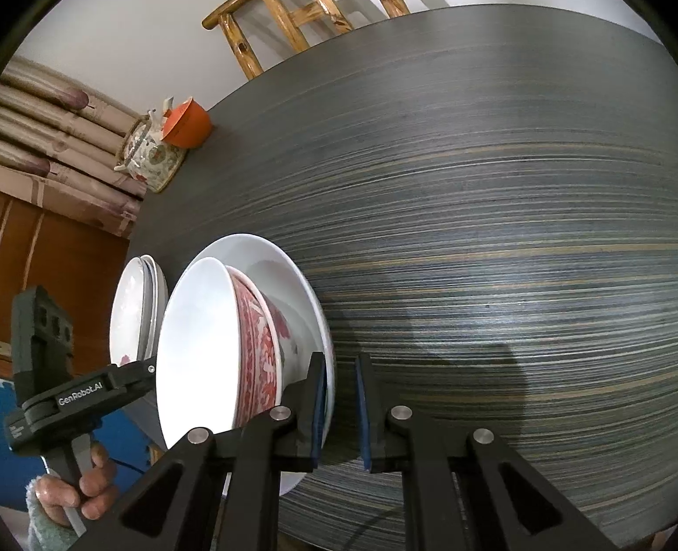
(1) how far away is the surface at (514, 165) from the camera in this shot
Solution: It's 0.136 m away.
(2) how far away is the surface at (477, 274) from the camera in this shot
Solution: It's 0.135 m away.
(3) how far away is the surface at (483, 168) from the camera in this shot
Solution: It's 0.147 m away.
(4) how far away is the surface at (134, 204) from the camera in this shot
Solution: It's 0.699 m away.
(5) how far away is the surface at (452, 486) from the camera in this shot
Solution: It's 0.045 m away.
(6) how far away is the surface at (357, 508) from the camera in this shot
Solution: It's 0.124 m away.
